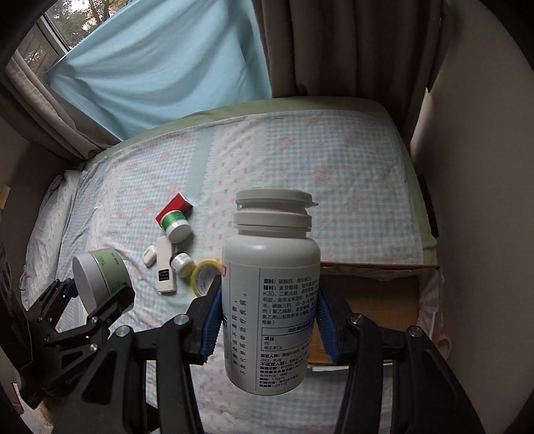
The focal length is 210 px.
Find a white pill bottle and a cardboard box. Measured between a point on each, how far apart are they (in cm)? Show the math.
White pill bottle: at (271, 262), depth ≈ 8.3 cm
Cardboard box: at (399, 297), depth ≈ 35.1 cm
Gap across the image ≈ 30.6 cm
Depth gap = 35.1 - 8.3 = 26.8 cm
Distance = √(gap across the image² + depth gap²) = √(30.6² + 26.8²) = 40.7 cm
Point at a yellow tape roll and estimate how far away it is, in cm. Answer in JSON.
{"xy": [206, 270], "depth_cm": 47.0}
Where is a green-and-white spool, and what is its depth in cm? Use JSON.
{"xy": [175, 225], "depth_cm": 47.2}
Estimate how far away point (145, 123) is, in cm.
94.8
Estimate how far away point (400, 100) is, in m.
0.511
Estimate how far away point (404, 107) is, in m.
0.521
